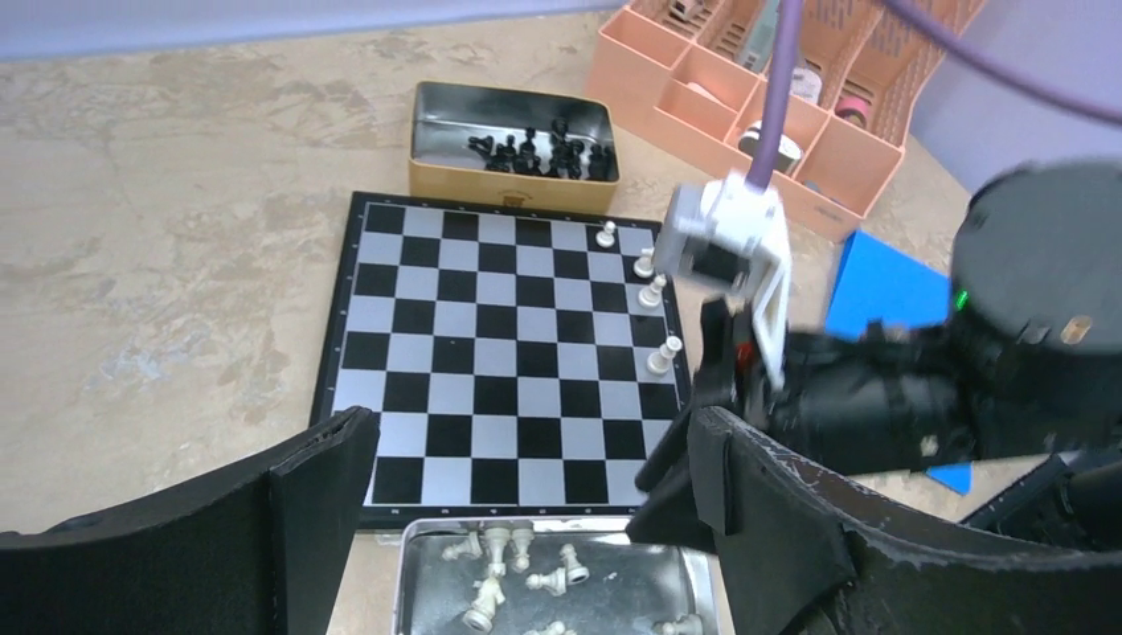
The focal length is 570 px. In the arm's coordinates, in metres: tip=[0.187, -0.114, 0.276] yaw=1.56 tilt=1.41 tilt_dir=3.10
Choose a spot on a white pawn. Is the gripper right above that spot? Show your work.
White pawn: at (660, 360)
Going straight down, the gripper lands at: (475, 578)
Gap right in the image ≈ 0.130 m
Gap up in the image ≈ 0.160 m
Image right, in the arm's axes = (cos(yaw), sin(yaw)) = (cos(1.56), sin(1.56)) = (0.011, 1.000)
Image up, in the arm's axes = (-sin(yaw), cos(yaw)) = (-1.000, 0.011)
Move = gap right × image right + gap up × image up = 0.130 × (0.011, 1.000) + 0.160 × (-1.000, 0.011) = (-0.159, 0.132) m
New position = tip + move = (0.187, -0.114) + (-0.159, 0.132) = (0.028, 0.018) m
Distance to move = √((-0.159)² + 0.132²) = 0.207 m
Lined up (within 0.02 m)? 0.207 ≥ 0.02, so no
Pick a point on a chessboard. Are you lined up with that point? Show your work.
Chessboard: at (492, 338)
Going straight down, the gripper lands at: (475, 578)
Gap right in the image ≈ -0.003 m
Gap up in the image ≈ 0.170 m
Image right, in the arm's axes = (cos(yaw), sin(yaw)) = (cos(1.56), sin(1.56)) = (0.011, 1.000)
Image up, in the arm's axes = (-sin(yaw), cos(yaw)) = (-1.000, 0.011)
Move = gap right × image right + gap up × image up = -0.003 × (0.011, 1.000) + 0.170 × (-1.000, 0.011) = (-0.170, -0.001) m
New position = tip + move = (0.187, -0.114) + (-0.170, -0.001) = (0.017, -0.115) m
Distance to move = √((-0.170)² + (-0.001)²) = 0.170 m
Lined up (within 0.02 m)? 0.170 ≥ 0.02, so no
